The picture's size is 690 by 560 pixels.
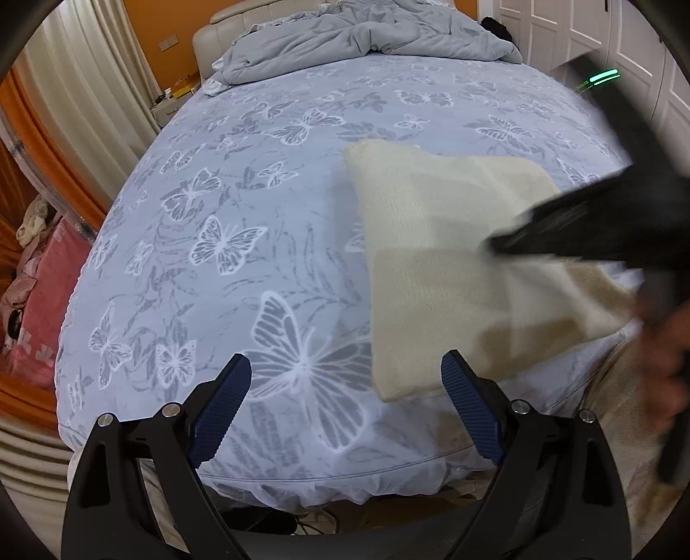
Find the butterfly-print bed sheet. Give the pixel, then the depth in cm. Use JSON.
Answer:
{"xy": [258, 215], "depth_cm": 33.7}

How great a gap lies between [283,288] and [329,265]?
0.054m

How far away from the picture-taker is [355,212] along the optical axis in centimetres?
31.4

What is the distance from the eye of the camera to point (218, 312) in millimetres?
269

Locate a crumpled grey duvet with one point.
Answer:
(367, 38)

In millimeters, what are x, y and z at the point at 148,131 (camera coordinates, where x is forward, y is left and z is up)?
(1252, 1362, 1046)

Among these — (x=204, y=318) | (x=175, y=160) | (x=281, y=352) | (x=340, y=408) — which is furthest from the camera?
(x=175, y=160)

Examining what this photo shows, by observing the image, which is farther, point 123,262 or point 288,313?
point 123,262

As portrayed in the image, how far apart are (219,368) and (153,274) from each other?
0.200m

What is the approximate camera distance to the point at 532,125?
0.398 meters

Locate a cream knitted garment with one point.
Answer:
[439, 241]

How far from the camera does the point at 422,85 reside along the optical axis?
0.534 metres

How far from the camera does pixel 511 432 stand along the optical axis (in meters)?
0.061

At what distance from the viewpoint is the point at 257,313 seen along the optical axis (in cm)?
26.3

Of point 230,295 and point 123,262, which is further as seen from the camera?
point 123,262

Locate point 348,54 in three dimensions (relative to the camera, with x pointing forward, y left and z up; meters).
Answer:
(0.764, -0.016, 0.889)

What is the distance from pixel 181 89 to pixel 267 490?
2.094m

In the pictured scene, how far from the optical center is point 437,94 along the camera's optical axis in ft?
1.613

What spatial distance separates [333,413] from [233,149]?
20.08 inches

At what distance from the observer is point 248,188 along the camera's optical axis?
37.4 centimetres
